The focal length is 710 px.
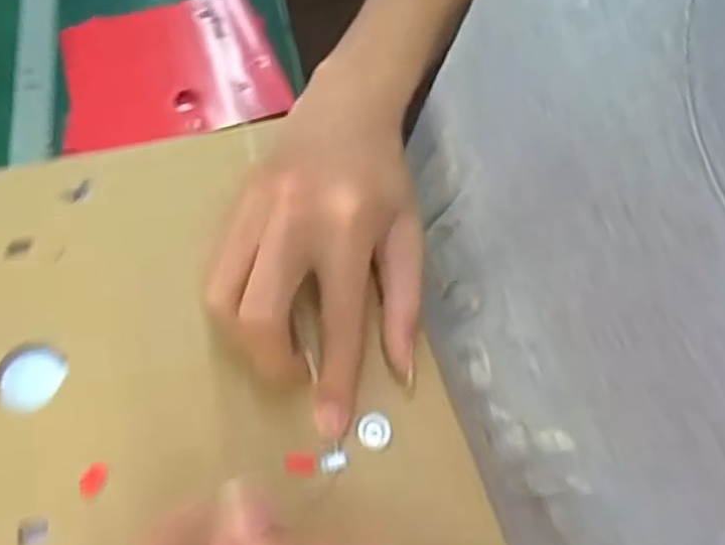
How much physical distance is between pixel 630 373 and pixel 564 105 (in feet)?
0.275

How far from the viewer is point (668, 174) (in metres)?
0.202

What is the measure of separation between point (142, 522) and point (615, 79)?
222mm

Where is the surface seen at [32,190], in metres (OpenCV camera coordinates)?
(-0.162, -0.039, 0.323)

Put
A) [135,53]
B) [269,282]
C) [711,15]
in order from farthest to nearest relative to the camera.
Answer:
1. [135,53]
2. [269,282]
3. [711,15]

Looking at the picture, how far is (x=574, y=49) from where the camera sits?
0.754ft

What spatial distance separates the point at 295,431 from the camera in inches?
11.53

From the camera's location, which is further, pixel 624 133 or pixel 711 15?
pixel 624 133

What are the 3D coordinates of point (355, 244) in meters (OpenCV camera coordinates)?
(-0.004, -0.012, 0.282)

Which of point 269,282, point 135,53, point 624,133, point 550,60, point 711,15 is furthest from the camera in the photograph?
point 135,53

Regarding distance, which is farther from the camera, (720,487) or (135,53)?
(135,53)

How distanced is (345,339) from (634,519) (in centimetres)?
11.0

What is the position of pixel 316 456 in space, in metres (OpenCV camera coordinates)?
(-0.020, 0.070, 0.289)

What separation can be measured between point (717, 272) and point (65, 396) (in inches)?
9.44

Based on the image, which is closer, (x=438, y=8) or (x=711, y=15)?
(x=711, y=15)

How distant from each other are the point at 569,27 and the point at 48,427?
24.8 cm

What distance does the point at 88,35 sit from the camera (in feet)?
2.579

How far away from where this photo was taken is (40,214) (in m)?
0.320

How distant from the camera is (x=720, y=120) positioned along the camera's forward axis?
0.606 feet

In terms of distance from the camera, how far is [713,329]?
203mm

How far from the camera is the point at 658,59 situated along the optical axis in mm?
199

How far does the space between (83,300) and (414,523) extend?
165 mm

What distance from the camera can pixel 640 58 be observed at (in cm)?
20.5
